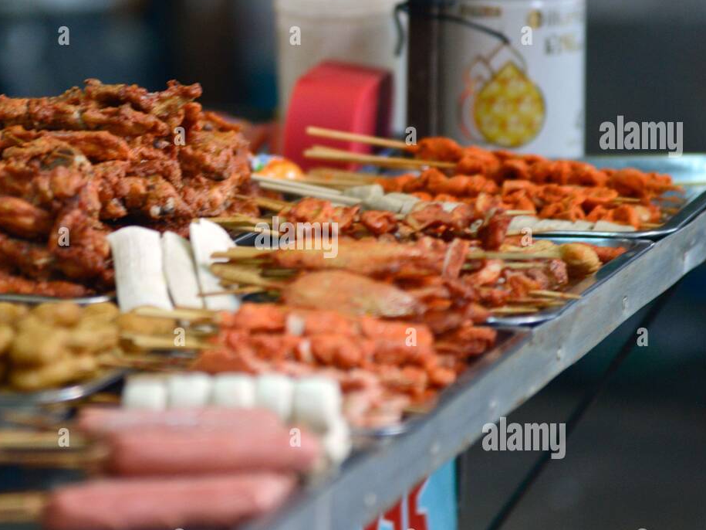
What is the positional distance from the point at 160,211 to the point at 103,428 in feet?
3.30

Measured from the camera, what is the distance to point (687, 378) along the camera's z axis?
24.6 feet

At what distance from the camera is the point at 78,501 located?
1590 mm

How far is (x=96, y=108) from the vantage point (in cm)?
291

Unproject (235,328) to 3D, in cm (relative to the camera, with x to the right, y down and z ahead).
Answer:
(-19, 10, 219)

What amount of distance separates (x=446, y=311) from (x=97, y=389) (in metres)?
0.64

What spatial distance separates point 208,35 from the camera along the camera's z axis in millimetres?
8735

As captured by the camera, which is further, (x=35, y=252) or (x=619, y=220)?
(x=619, y=220)

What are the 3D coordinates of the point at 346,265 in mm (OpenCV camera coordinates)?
(-13, 1, 2463)

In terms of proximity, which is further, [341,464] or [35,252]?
[35,252]

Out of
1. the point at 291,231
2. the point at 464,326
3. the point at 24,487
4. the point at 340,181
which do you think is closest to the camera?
the point at 24,487

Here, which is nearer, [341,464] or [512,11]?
[341,464]

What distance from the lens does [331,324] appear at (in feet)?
7.20

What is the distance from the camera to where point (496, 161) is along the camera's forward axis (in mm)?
3376

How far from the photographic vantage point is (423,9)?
381 centimetres

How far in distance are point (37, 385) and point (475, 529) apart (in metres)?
4.39

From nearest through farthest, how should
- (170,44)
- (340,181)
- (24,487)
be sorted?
(24,487) → (340,181) → (170,44)

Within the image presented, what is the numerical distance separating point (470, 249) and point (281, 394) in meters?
0.89

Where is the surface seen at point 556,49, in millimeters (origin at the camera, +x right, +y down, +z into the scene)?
(562, -596, 3721)

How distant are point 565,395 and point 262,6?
3238 millimetres

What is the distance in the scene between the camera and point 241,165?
9.89 ft

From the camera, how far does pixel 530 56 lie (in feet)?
12.1

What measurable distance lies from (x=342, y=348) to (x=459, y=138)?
5.99ft
